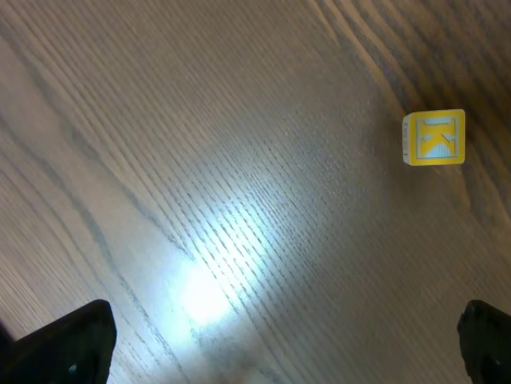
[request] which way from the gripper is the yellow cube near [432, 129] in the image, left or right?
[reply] right
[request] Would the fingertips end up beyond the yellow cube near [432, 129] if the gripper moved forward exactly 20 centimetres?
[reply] Yep.
